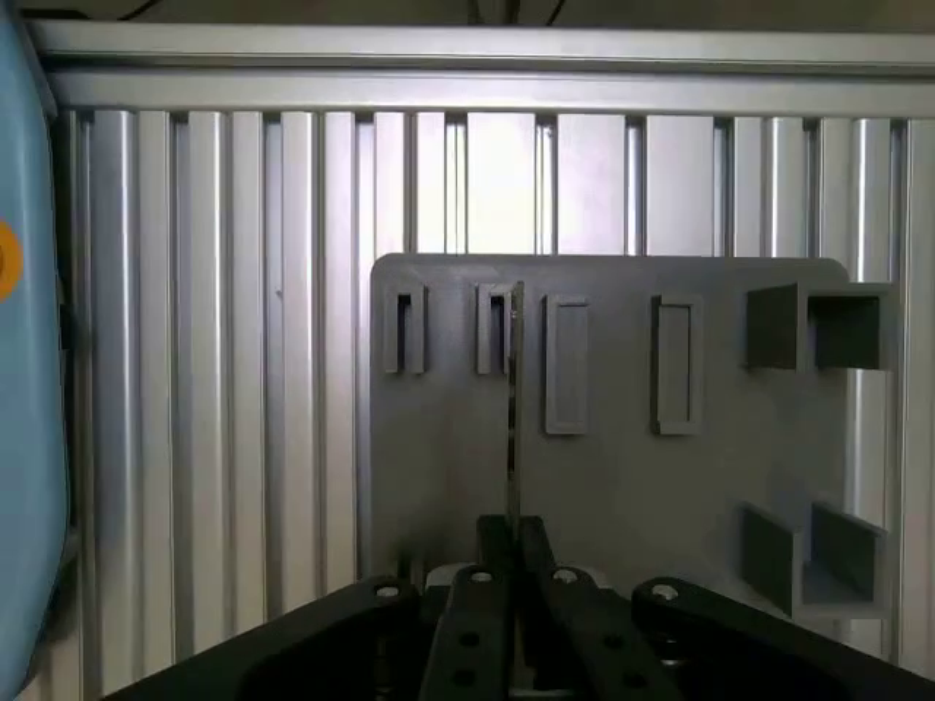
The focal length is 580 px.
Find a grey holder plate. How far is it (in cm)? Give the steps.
Pixel: (682, 419)
Endpoints: (372, 422), (843, 439)
Size in the image = √((843 - 372)² + (439 - 422)²) = 471 px
True size ≈ 20.5 cm
Depth = focal length × true size / size in the image = 580 × 20.5 / 471 = 25.2 cm
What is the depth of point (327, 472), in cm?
25.1
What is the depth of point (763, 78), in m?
0.256
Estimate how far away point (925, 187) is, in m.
0.259
